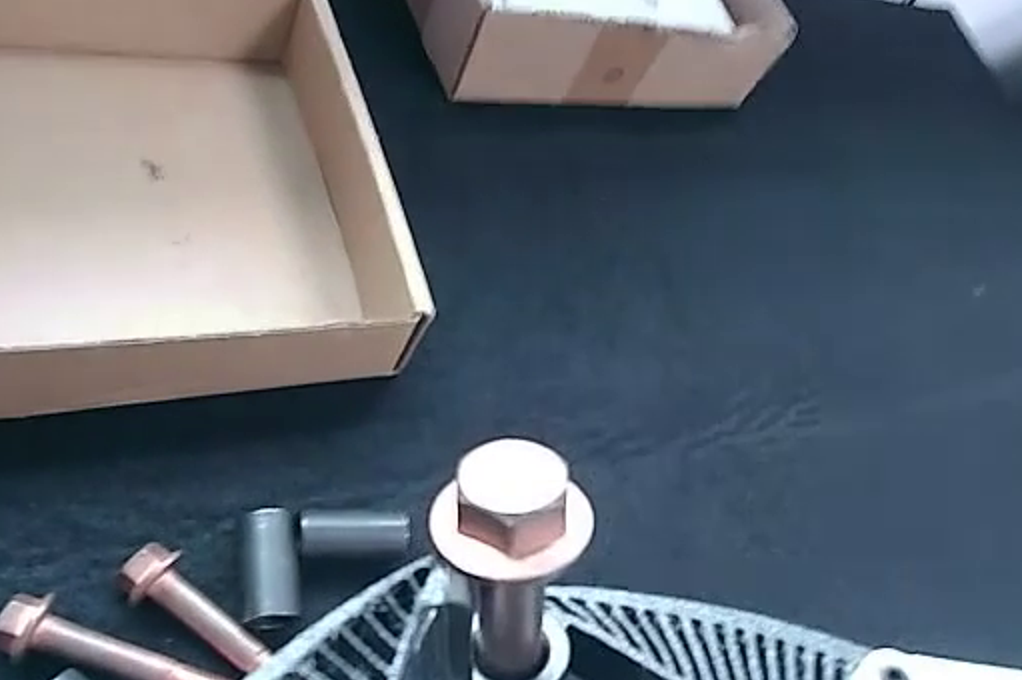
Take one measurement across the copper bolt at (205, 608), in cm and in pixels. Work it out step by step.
True size ≈ 4.4 cm
Edge pixels: (126, 560), (263, 644)
Apparent size = sqrt((263 - 126)^2 + (644 - 560)^2) = 161 px
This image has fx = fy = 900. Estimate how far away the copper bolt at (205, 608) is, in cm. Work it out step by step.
Distance = focal length * true size / apparent size = 900 * 4.4 / 161 = 24.6 cm
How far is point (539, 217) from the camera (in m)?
0.404
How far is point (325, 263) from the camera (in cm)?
31.6
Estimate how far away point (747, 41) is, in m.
0.451
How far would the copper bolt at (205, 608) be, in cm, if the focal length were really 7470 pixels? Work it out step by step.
Distance = focal length * true size / apparent size = 7470 * 4.4 / 161 = 204.1 cm
